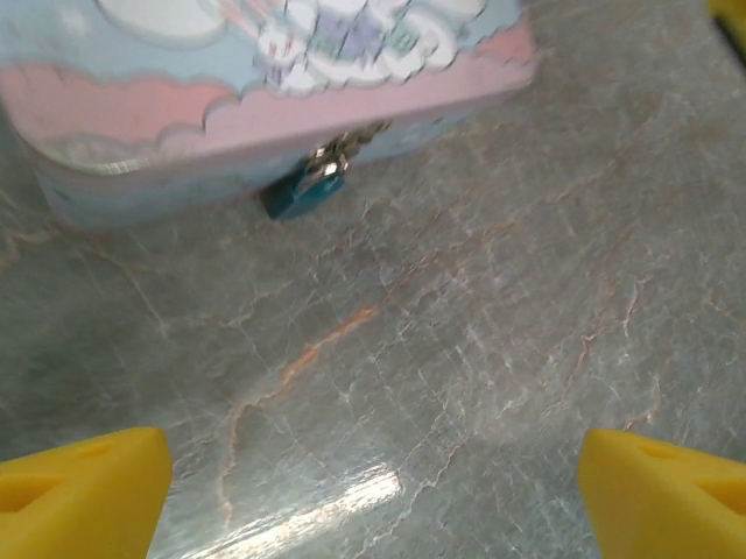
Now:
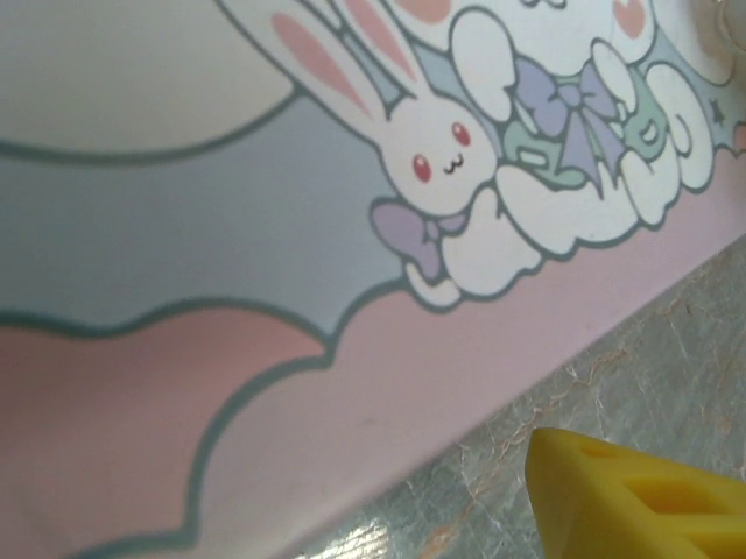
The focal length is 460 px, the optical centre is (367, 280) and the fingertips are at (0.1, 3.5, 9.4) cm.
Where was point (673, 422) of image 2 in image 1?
[558, 277]
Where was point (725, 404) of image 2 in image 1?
[611, 274]
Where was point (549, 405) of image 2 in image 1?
[448, 248]
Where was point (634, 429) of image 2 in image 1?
[522, 276]
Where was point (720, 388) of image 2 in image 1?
[607, 261]
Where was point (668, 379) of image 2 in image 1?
[555, 247]
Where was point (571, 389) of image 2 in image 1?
[466, 242]
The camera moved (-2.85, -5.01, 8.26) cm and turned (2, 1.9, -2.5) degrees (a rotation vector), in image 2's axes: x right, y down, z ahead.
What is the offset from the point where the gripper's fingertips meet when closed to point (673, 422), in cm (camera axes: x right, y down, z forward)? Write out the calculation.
In image 1: (558, 277)
Lens distortion: small
Without the rotation = (558, 277) rotated by (-2, -1.9, 2.5) degrees = (540, 301)
Parallax in x = 540 - 673 = -133 px
Pixels from centre = 540 - 367 = 173 px
Depth = (focal length * move right - pixels from centre * move ahead) / parallax = (460 * (-2.85) - 173 * 8.26) / (-133) = (-1311 - 1428.98) / (-133) = -2739.98 / (-133) = 20.6 cm
Right of the camera ≈ 13.9 cm
Down from the camera ≈ 6.4 cm
From the fingertips = (right, down, depth) - fingertips = (13.9, 6.4, 20.6) - (0.1, 3.5, 9.4) = (13.8, 2.9, 11.2) cm
Would the fingertips close on that exact spot? no
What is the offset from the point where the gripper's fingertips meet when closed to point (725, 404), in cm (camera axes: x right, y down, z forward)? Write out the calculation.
In image 1: (611, 274)
Lens distortion: small
Without the rotation = (611, 274) rotated by (-2, -1.9, 2.5) degrees = (592, 300)
Parallax in x = 592 - 725 = -133 px
Pixels from centre = 592 - 367 = 225 px
Depth = (focal length * move right - pixels from centre * move ahead) / parallax = (460 * (-2.85) - 225 * 8.26) / (-133) = (-1311 - 1858.5) / (-133) = -3169.5 / (-133) = 23.8 cm
Right of the camera ≈ 18.8 cm
Down from the camera ≈ 6.5 cm
From the fingertips = (right, down, depth) - fingertips = (18.8, 6.5, 23.8) - (0.1, 3.5, 9.4) = (18.7, 3.0, 14.4) cm
Would the fingertips close on that exact spot? no
